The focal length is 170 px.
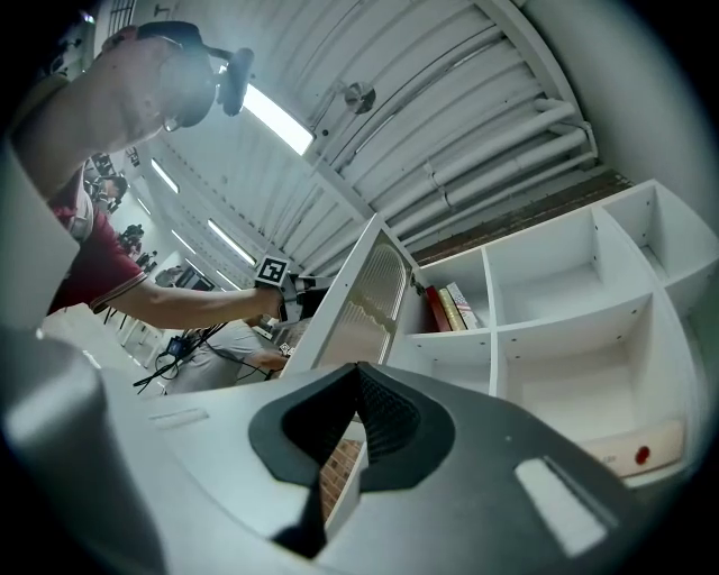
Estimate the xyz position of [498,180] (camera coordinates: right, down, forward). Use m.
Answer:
(0.792, -0.591, 0.723)

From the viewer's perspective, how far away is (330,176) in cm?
139.9

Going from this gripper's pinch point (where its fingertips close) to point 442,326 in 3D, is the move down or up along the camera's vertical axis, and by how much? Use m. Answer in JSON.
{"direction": "down", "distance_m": 0.089}

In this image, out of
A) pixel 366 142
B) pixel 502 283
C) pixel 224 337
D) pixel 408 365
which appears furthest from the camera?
pixel 366 142

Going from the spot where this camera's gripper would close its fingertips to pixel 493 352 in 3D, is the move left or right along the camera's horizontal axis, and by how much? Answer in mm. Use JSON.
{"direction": "right", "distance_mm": 294}

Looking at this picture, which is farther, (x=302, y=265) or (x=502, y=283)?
(x=302, y=265)

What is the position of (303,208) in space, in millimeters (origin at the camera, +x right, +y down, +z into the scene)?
(-704, -937, 1968)

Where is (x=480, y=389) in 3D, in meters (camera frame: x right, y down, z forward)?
(0.385, 0.341, 0.425)

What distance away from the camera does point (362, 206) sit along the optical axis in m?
1.567

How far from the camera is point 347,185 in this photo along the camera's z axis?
1.511 meters

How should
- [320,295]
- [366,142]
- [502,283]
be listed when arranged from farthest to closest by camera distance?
[366,142] > [502,283] > [320,295]

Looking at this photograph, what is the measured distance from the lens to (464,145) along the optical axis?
3.040 feet

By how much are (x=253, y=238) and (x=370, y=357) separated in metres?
3.048

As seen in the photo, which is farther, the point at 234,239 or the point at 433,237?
the point at 234,239

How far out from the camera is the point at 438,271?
0.668 metres

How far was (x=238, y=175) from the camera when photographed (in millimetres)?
1823

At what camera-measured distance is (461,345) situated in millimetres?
424

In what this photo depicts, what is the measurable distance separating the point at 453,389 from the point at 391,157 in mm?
1598

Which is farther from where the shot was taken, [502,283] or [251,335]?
[251,335]

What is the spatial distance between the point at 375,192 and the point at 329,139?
644mm

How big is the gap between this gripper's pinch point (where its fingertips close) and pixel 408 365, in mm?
478

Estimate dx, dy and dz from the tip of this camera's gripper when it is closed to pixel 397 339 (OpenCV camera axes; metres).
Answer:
(0.121, 0.121, 0.394)

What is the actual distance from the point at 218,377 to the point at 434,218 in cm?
182.5

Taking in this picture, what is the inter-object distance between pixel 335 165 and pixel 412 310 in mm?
1520

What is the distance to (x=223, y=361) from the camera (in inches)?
34.03

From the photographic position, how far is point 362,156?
4.220 feet

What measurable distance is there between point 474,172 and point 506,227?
536mm
